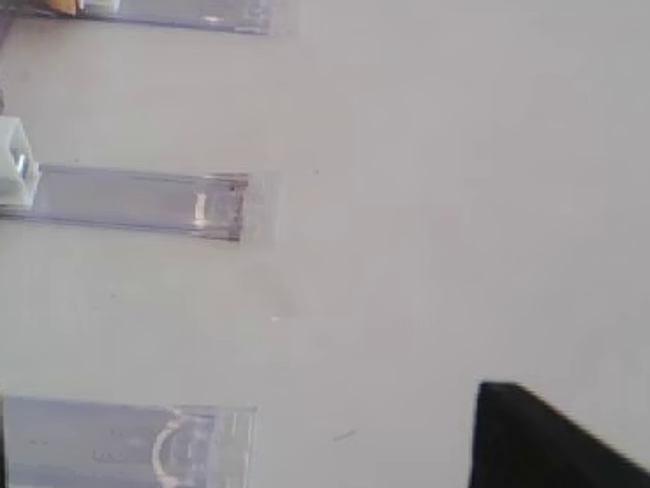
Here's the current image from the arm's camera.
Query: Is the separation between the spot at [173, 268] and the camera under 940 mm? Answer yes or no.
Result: yes
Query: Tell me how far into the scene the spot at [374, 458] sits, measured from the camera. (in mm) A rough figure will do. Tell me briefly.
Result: Roughly 342 mm from the viewpoint.
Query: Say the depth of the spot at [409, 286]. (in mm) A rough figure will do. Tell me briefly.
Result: Maybe 394 mm.
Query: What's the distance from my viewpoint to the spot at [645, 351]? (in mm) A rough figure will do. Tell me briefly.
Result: 384 mm.
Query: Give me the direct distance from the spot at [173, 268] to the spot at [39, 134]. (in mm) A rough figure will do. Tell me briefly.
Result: Looks like 110 mm.
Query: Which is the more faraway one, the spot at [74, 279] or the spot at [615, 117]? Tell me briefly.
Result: That would be the spot at [615, 117].
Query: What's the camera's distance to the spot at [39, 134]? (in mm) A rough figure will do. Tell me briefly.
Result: Around 431 mm.
